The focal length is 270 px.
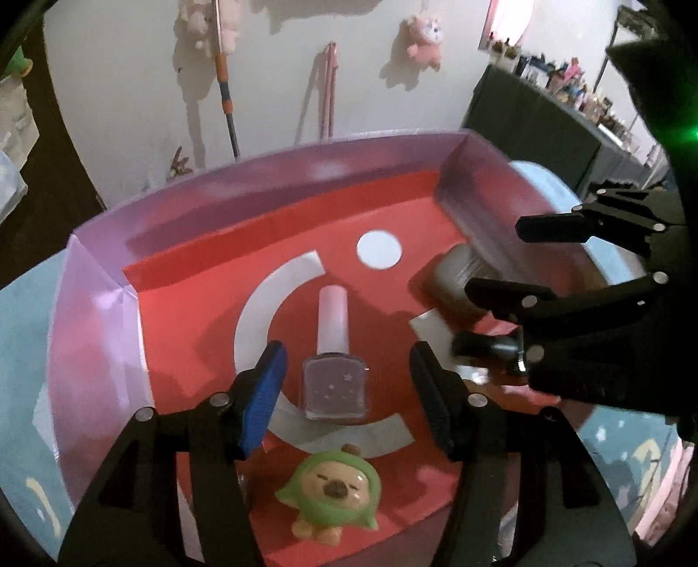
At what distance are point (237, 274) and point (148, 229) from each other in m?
0.070

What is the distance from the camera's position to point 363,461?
0.329 ft

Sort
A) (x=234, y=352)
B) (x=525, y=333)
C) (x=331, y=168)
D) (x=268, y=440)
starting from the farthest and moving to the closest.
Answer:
(x=331, y=168), (x=234, y=352), (x=268, y=440), (x=525, y=333)

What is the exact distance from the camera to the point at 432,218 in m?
0.213

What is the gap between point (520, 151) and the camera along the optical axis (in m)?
0.912

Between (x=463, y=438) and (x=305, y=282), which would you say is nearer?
(x=463, y=438)

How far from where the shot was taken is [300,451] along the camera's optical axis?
121 millimetres

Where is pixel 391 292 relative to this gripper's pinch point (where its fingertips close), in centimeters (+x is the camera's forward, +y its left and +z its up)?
(4.7, -3.0, 2.5)

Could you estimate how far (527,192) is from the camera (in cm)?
16.4

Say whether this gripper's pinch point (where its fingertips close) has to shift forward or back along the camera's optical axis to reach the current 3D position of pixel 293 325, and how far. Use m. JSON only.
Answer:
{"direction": "forward", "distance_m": 0.030}

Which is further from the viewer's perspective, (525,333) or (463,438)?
(525,333)

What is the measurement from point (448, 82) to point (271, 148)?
34.20 inches

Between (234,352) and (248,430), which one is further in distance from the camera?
(234,352)

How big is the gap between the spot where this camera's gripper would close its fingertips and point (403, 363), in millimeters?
44

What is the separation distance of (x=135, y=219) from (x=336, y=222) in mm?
143

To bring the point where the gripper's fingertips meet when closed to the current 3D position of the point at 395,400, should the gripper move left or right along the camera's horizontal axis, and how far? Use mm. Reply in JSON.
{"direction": "right", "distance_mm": 28}

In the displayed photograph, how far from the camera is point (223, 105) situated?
649 mm

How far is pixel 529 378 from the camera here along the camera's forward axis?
0.074 m

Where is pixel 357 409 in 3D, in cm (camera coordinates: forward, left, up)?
(11.9, -0.5, -6.4)

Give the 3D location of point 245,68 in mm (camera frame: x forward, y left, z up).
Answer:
(676, 351, 728)

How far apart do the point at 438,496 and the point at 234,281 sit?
0.185m

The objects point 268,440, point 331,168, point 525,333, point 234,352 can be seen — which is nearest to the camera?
point 525,333

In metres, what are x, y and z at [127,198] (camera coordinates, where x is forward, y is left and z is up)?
(0.875, 0.984, 0.358)

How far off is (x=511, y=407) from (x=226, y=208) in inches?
8.93

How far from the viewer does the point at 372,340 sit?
0.524 ft

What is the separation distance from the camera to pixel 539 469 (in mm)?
46

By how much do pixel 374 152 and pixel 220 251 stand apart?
4.96 inches
